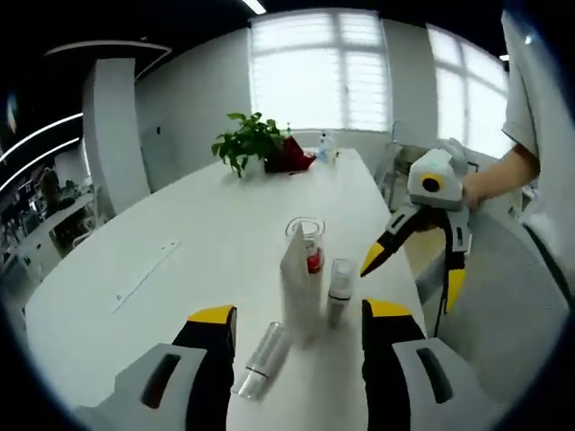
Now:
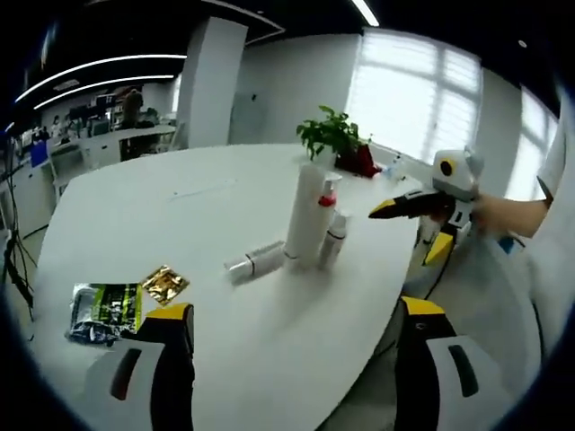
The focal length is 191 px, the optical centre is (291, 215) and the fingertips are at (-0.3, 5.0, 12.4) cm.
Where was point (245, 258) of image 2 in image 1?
[248, 371]
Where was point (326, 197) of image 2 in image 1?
[313, 261]
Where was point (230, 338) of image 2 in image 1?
out of view
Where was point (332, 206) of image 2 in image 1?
[322, 266]
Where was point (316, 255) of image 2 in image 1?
[321, 317]
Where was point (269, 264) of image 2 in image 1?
[278, 359]
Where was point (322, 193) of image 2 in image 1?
[306, 257]
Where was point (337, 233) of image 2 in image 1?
[341, 294]
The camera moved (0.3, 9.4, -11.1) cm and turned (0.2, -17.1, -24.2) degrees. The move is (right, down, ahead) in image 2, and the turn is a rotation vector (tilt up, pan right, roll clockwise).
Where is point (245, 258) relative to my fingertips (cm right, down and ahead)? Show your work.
In image 1: (248, 371)
Lens distortion: too large to triangulate
Depth by eye ≈ 29.8 cm
Right of the camera ≈ -7.5 cm
Down from the camera ≈ 7.0 cm
From the fingertips = (right, down, depth) − fingertips = (-7.5, 7.0, 29.8) − (-0.3, 5.0, 12.4) = (-7.2, 2.0, 17.4) cm
Between the fingers? no
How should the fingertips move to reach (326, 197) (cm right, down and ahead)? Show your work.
In image 1: (313, 261)
Lens distortion: small
With the camera's turn undone = (313, 261) rotated by (-0.2, 17.1, 24.2) degrees = (350, 282)
Parallax in y = 282 − 197 = 85 px
Pixels from centre = 282 − 215 = 67 px
Depth = (focal length × move down − pixels from centre × move ahead) / parallax = (191 × 9.4 − 67 × (-11.1)) / 85 = (1795.4 − (-743.7)) / 85 = 2539.1 / 85 = 29.9 cm
Right of the camera = (x − centre x) × depth / focal length = (326 − 291) × 29.9 / 191 = 5.5 cm
Down from the camera = (y − centre y) × depth / focal length = (197 − 215) × 29.9 / 191 = -2.8 cm
From the fingertips = (right, down, depth) − fingertips = (5.5, -2.8, 29.9) − (-0.3, 5.0, 12.4) = (5.8, -7.8, 17.5) cm
Between the fingers? no
